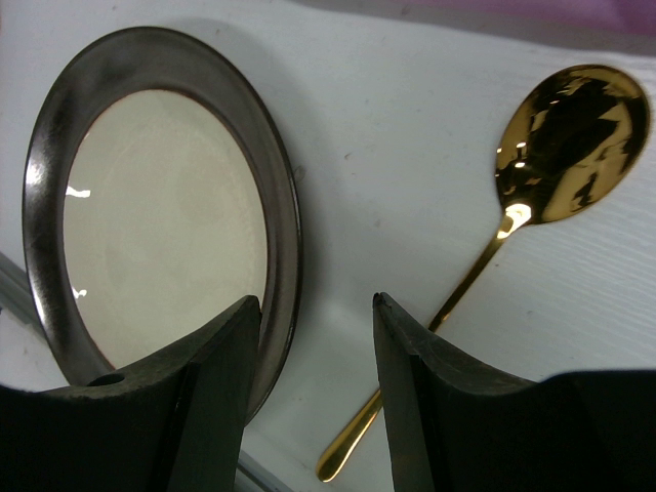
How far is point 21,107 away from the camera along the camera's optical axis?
31.2 cm

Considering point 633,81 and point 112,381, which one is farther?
point 633,81

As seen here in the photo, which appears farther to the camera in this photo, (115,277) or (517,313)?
(115,277)

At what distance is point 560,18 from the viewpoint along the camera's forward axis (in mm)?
132

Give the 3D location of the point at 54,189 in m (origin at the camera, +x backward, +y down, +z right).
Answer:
(-0.277, -0.041, -0.190)

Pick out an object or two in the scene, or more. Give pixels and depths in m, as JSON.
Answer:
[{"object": "gold spoon", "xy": [569, 144], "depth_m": 0.136}]

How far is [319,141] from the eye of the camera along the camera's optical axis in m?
0.187

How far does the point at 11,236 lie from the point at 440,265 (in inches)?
14.08

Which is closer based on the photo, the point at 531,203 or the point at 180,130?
the point at 531,203

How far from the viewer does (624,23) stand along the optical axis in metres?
0.123

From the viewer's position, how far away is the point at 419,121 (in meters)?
0.163

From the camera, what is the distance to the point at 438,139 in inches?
6.30

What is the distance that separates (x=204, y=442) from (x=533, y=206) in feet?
0.422

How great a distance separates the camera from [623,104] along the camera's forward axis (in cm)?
12.8

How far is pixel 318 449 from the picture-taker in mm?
201

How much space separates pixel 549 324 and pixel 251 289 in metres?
0.137

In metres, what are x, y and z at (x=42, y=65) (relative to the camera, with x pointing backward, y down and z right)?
(-0.293, -0.135, -0.210)

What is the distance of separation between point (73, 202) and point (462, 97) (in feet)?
0.867
